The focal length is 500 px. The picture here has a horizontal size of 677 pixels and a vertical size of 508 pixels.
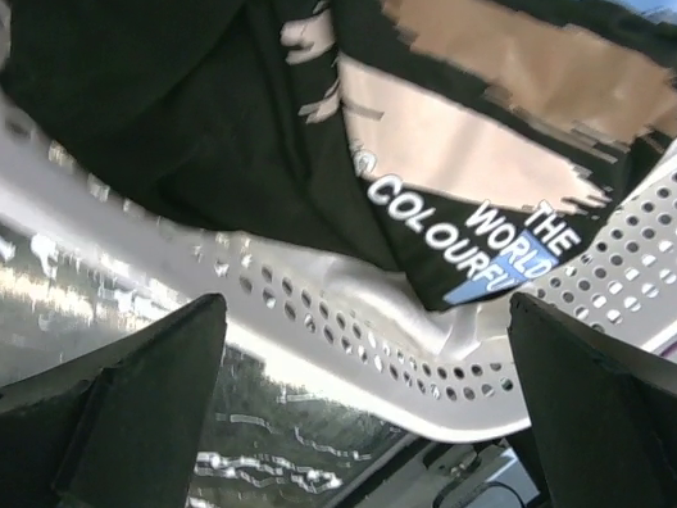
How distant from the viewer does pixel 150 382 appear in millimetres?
104

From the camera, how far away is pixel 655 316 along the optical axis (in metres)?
0.26

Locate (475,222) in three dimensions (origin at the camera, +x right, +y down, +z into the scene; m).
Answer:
(0.058, -0.013, 0.209)

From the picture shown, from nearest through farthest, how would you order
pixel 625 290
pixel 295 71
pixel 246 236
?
pixel 295 71 → pixel 246 236 → pixel 625 290

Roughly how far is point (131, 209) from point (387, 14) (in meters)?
0.10

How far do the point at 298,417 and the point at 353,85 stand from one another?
0.834 feet

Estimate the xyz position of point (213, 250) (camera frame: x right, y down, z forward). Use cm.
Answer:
(-4.2, -0.1, 17.1)

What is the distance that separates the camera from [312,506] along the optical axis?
429 mm

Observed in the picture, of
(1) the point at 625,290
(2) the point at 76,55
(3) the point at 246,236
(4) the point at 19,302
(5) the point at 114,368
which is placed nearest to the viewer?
(5) the point at 114,368

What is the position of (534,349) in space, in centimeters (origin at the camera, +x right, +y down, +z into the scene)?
(5.0, 2.4, 12.6)

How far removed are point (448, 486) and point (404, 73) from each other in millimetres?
408

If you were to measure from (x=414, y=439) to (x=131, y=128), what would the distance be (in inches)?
14.06

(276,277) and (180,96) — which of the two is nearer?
(180,96)

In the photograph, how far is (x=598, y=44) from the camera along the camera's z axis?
185 mm

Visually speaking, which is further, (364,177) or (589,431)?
(364,177)

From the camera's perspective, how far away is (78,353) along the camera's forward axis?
26.4 centimetres

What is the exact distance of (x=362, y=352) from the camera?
8.81 inches

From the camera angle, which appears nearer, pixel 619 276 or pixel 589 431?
pixel 589 431

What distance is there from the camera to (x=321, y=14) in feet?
0.46

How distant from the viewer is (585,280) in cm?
28.5

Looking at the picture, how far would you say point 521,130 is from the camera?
19.7cm

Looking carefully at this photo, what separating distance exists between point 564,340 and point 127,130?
0.398 ft

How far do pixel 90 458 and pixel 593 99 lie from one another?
0.21 m
